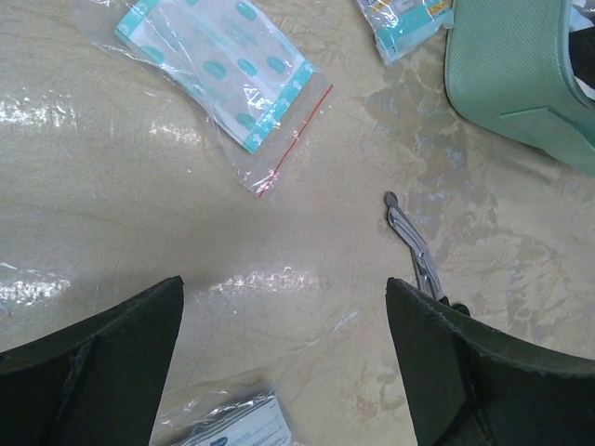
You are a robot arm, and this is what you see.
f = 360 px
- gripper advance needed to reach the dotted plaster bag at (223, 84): 104 millimeters
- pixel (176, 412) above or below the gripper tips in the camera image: below
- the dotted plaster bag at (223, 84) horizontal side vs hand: left
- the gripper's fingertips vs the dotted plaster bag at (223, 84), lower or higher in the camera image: lower
